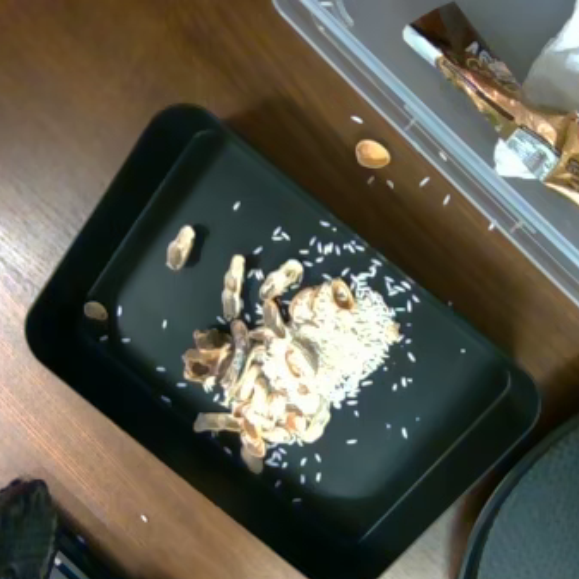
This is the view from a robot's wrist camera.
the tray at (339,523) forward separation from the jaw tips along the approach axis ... 21cm
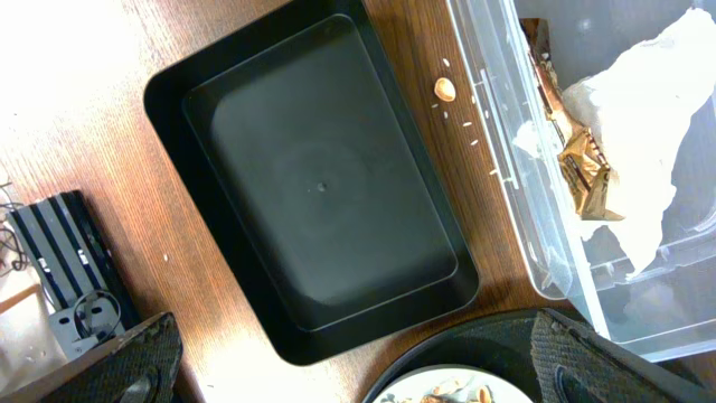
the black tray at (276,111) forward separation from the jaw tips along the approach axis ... 25cm
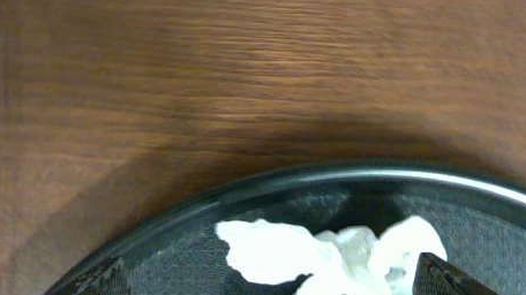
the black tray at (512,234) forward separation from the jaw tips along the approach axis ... 6cm
